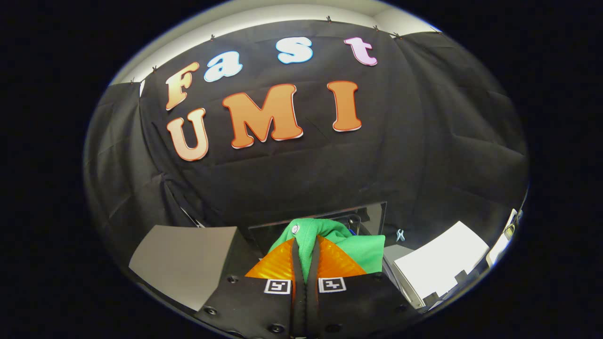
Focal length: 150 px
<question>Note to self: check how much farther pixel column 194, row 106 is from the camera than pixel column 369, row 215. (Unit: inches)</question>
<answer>9.7</answer>
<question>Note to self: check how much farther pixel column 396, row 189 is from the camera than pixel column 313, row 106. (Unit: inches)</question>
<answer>7.8</answer>
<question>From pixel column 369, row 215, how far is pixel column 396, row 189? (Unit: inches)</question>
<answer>27.0</answer>
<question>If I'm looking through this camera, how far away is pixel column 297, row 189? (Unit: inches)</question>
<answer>35.4</answer>
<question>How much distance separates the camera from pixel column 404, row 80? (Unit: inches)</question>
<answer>25.1</answer>
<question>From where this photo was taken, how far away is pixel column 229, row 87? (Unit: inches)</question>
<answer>25.5</answer>
